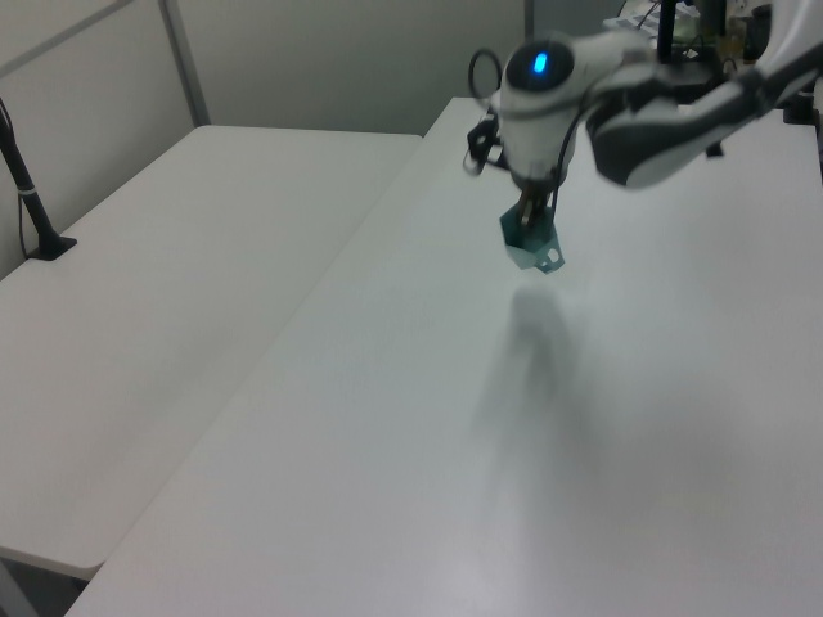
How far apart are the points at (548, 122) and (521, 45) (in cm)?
8.4
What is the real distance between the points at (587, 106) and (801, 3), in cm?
22.0
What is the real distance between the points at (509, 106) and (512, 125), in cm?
3.1
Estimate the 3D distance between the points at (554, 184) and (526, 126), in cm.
16.0
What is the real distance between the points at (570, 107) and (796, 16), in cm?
22.6
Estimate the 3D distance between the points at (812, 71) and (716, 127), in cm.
10.0
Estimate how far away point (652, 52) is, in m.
0.845
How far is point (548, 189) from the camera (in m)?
0.999
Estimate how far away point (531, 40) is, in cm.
81.5
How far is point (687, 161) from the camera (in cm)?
82.4
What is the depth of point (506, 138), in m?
0.916
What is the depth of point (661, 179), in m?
0.829
